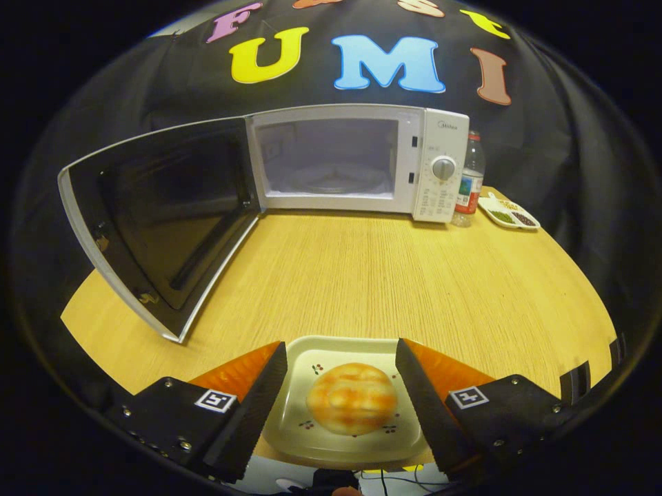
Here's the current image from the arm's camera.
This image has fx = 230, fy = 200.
nearer the camera, the turntable at [331, 180] or the spot at [323, 282]:
the spot at [323, 282]
closer one (the spot at [336, 195], the spot at [450, 328]):
the spot at [450, 328]
farther from viewpoint the spot at [391, 330] vs the microwave at [363, 162]:
the microwave at [363, 162]
the spot at [445, 240] rearward offset from the spot at [296, 295]:
8 centimetres
measured depth of the spot at [163, 233]:
20 centimetres
